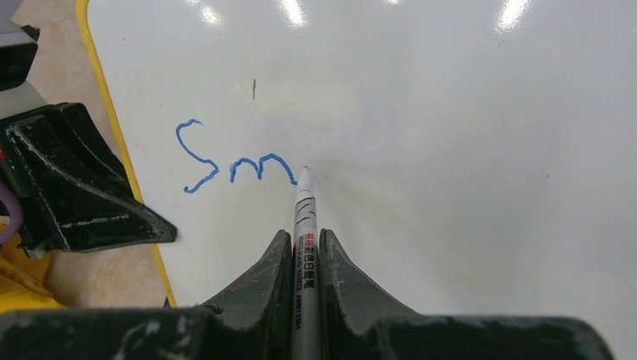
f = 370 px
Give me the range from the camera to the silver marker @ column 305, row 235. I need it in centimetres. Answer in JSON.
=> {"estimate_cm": 13.3}
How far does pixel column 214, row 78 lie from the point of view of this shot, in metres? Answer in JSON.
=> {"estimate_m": 0.208}
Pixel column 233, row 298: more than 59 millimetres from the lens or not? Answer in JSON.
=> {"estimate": true}
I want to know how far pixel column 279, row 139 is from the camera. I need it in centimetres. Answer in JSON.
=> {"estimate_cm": 21.5}
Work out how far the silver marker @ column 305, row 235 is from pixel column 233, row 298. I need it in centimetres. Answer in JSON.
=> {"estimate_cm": 5.7}
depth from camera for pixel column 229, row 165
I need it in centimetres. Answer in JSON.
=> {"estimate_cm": 23.4}
